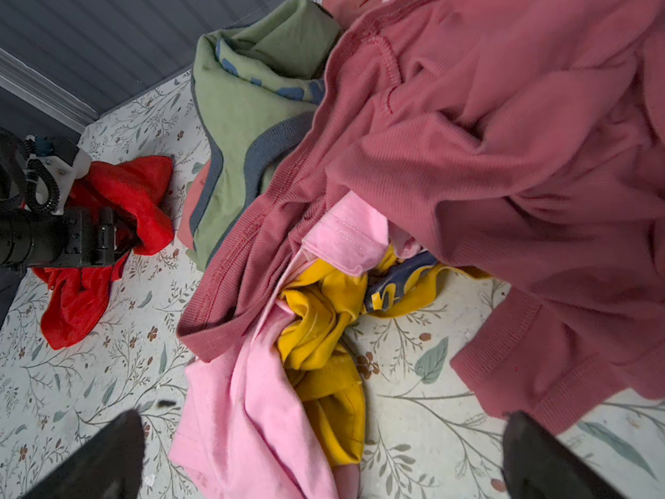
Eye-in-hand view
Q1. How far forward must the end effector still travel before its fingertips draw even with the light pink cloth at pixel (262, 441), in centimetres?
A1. approximately 9.2 centimetres

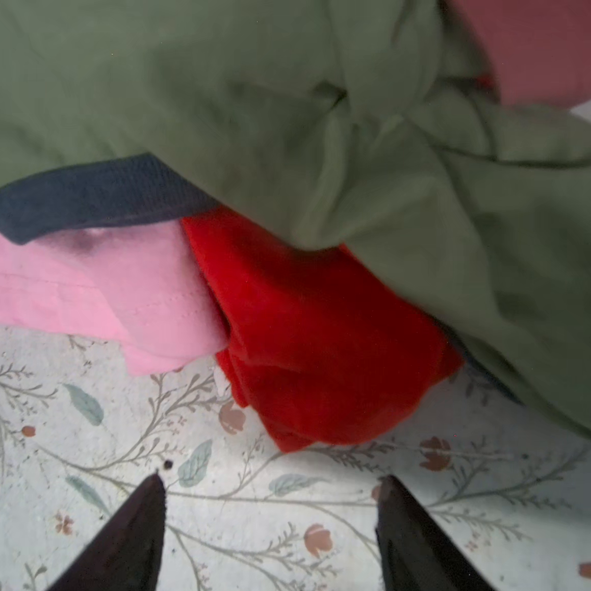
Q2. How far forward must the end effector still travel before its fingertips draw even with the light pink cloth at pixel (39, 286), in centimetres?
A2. approximately 7.7 centimetres

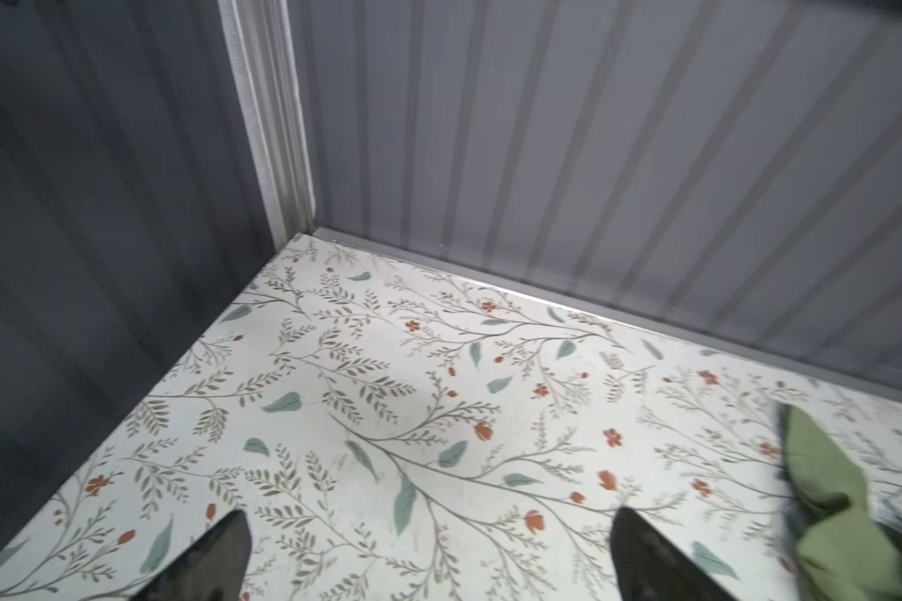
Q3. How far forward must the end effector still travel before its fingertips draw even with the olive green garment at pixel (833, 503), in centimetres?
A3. approximately 12.3 centimetres

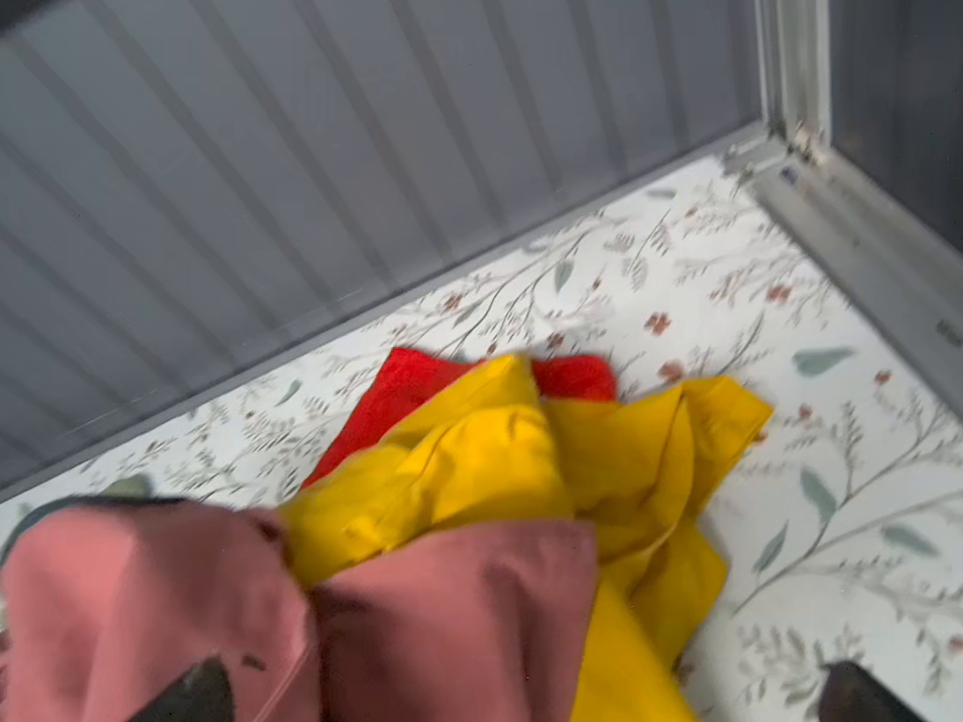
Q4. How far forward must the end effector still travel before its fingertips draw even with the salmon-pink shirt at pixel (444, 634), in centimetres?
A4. approximately 7.7 centimetres

